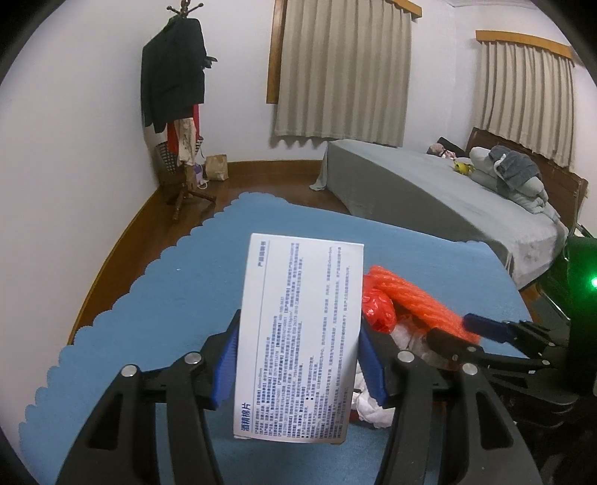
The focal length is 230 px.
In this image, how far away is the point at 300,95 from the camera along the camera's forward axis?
1.835 metres

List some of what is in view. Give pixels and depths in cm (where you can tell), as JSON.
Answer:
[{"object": "white cardboard box", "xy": [298, 335], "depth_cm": 9.2}, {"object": "coat rack", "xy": [184, 179], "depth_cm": 151.0}, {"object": "net", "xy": [413, 294]}, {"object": "grey-covered bed", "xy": [429, 186], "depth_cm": 93.8}, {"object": "blue mat", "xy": [149, 306], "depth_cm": 21.8}, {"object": "paper bag", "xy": [217, 168], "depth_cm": 203.4}]

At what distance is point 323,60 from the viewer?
5.416 feet

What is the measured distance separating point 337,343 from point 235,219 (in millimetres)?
351

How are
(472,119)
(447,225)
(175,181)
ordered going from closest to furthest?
1. (447,225)
2. (175,181)
3. (472,119)

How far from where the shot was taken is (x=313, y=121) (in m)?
2.048

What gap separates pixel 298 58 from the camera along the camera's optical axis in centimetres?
159.0

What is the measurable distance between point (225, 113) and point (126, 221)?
148.3 cm

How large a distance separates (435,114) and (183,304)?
3.396m

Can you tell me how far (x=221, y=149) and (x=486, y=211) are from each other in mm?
2256

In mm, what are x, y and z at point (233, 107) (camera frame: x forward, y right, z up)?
(1828, -632, 1433)

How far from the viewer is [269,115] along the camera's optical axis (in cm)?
196.7

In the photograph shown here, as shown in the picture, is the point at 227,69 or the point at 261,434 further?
the point at 227,69

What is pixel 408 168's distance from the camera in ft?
3.782

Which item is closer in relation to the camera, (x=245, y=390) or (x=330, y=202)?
(x=245, y=390)

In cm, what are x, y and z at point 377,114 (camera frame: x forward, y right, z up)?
(211.6, 89.8, 157.5)

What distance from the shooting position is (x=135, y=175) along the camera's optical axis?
1.092 m

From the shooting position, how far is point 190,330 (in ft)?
0.661
